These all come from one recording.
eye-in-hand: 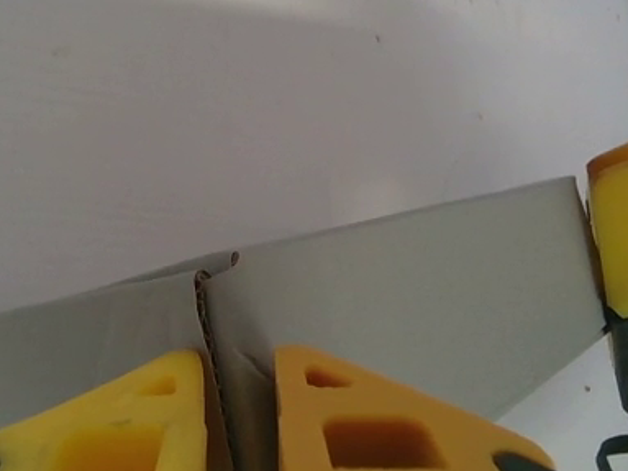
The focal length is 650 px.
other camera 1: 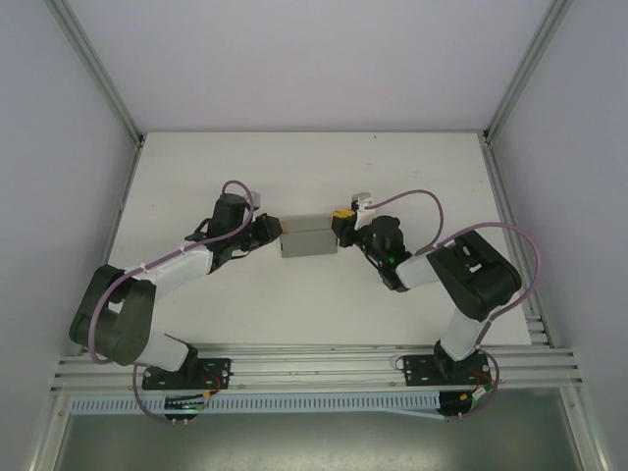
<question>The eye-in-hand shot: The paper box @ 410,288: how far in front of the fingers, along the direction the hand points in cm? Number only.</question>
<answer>2.8</answer>
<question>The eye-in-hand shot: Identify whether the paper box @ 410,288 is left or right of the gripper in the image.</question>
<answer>right</answer>
